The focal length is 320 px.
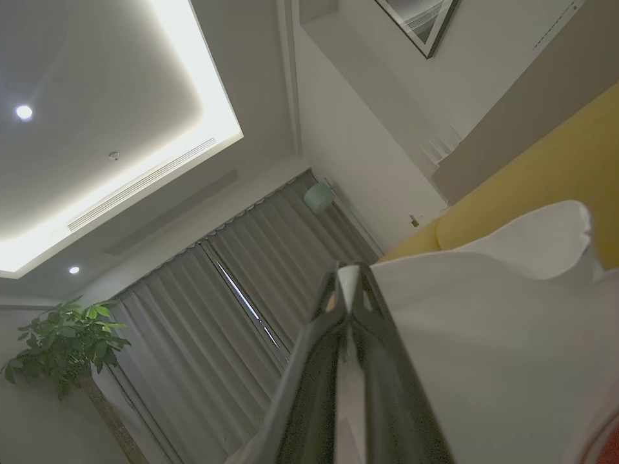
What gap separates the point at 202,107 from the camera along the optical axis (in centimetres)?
269.7

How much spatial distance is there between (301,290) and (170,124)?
1997 millimetres

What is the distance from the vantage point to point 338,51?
194.0cm

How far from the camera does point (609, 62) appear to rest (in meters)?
0.705

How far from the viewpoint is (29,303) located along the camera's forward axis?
3000 mm

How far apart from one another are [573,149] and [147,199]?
316.7 cm

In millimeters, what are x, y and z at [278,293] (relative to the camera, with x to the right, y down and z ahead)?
(-335, 676, 3490)

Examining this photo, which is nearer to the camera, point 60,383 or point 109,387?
point 60,383

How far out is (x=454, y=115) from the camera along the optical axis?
164.1cm

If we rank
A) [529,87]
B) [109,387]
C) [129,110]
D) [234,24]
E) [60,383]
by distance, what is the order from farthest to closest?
[109,387] > [60,383] > [129,110] > [234,24] > [529,87]

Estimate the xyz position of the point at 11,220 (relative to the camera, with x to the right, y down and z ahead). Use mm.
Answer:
(-2174, -85, 2470)

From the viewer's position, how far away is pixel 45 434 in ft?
7.441

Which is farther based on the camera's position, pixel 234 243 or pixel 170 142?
pixel 234 243

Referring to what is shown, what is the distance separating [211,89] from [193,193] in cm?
116.0

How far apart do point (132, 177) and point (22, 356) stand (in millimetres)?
1561

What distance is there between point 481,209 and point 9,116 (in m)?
2.522

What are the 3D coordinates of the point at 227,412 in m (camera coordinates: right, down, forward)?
(-0.831, 1.828, 3.197)

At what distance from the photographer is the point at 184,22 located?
6.689 feet

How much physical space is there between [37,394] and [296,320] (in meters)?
2.129

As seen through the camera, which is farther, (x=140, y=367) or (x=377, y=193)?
(x=140, y=367)

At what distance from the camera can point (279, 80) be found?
8.910 ft

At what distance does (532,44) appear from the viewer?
108.0 centimetres

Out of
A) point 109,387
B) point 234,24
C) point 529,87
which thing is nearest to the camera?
point 529,87
